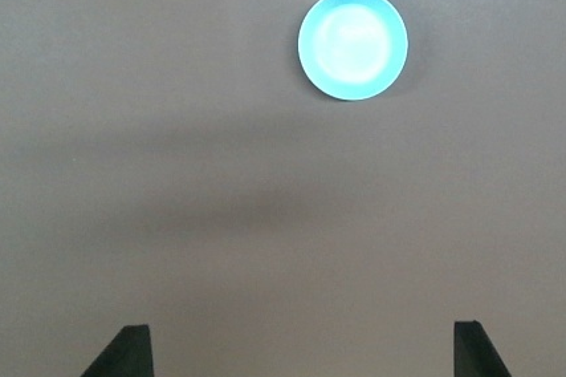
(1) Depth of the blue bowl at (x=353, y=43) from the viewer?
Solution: 59.3cm
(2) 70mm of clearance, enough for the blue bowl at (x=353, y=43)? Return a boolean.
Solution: false
